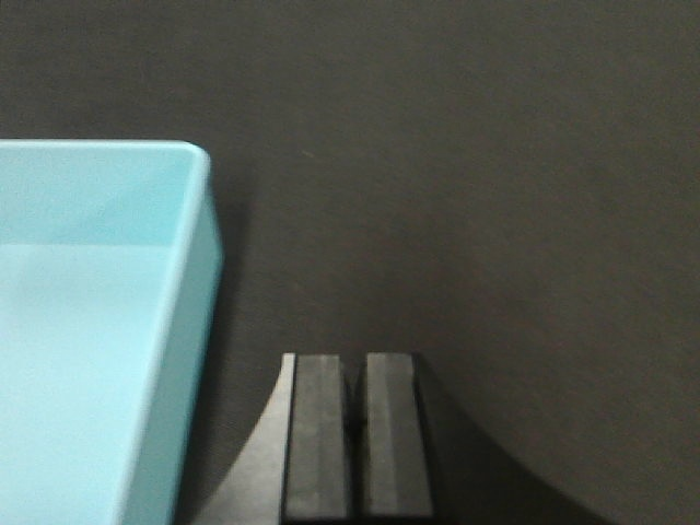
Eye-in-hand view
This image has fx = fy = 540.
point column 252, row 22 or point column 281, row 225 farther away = point column 252, row 22
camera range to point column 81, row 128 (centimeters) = 49.2
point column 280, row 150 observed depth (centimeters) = 47.1
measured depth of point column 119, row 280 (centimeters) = 39.8
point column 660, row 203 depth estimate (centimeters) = 43.3
